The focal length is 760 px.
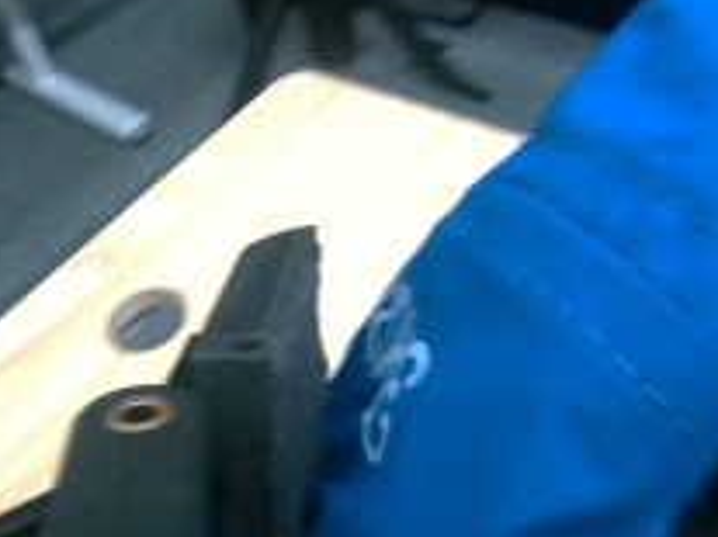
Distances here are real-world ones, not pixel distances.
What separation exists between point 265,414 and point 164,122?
5.499ft

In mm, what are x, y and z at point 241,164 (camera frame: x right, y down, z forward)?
(-85, -75, 548)

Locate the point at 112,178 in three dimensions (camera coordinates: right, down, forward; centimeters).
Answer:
(-50.5, -18.6, 155.8)

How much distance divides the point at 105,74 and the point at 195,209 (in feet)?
4.839

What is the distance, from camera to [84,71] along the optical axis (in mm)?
1863

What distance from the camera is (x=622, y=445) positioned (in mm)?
67

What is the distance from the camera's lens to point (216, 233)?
0.502 metres

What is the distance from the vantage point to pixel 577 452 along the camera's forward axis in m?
0.068

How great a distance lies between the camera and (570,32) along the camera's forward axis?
66.97 inches

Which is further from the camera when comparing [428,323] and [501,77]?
[501,77]

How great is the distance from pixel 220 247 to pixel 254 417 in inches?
16.68

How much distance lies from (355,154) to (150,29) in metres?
1.613

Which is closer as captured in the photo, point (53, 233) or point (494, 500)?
point (494, 500)

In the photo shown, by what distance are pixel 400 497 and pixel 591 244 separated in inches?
1.27

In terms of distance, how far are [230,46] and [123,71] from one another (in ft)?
0.874

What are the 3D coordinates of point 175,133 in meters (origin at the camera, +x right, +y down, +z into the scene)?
(-0.396, -0.293, 1.636)

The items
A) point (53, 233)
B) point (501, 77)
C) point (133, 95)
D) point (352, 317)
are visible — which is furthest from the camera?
point (133, 95)

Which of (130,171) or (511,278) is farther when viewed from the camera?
(130,171)

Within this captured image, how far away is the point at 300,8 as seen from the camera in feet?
5.217

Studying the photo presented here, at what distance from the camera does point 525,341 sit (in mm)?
74

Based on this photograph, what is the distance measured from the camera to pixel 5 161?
5.399 feet

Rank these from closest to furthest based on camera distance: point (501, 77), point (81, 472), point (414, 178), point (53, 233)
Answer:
1. point (81, 472)
2. point (414, 178)
3. point (53, 233)
4. point (501, 77)

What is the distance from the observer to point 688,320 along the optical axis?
67 millimetres
